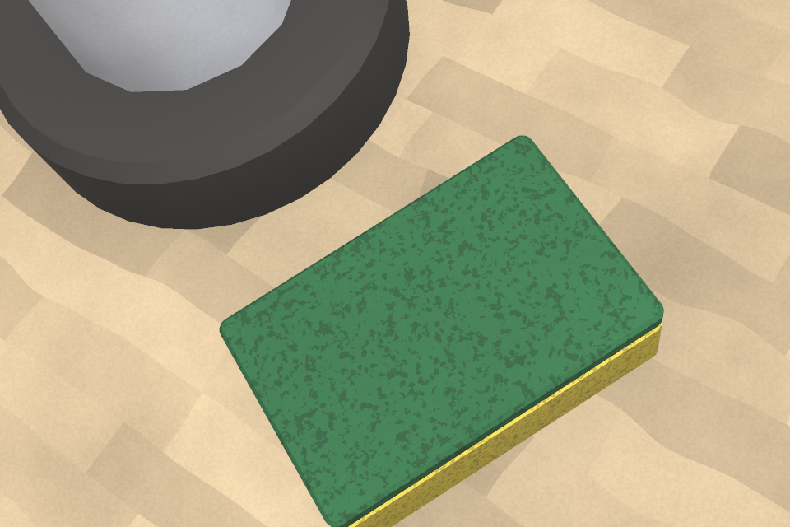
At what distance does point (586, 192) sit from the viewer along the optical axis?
278mm

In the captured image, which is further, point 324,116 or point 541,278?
point 324,116

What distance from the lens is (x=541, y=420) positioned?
248mm

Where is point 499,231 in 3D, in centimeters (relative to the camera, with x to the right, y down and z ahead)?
(2.4, -0.7, 24.7)

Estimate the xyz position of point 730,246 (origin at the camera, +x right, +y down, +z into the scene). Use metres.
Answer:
(0.083, -0.004, 0.266)

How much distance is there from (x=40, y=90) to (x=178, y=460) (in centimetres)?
10.2

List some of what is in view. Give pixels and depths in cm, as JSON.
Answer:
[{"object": "sponge", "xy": [443, 338], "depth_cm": 23.9}]

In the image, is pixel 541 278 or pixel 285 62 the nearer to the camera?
pixel 541 278

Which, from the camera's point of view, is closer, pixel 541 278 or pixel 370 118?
pixel 541 278

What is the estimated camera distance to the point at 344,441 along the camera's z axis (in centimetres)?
23.4

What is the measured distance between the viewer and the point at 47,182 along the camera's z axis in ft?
1.015

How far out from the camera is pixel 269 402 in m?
0.241

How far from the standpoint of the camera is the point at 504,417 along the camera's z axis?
23.1 centimetres

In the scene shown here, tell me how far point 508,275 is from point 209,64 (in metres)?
0.091

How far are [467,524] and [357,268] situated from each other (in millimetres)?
65

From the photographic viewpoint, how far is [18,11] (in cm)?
29.0

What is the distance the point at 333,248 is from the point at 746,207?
0.347 ft

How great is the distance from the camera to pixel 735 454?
9.71 inches
